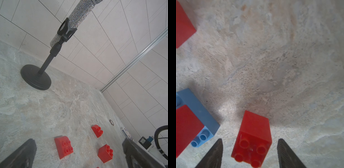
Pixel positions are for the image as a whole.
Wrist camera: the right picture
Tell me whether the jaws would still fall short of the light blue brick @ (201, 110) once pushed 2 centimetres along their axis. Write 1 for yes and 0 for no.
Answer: 1
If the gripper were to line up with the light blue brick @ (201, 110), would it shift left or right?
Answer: left
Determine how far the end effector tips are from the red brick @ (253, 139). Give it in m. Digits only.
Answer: 0.013
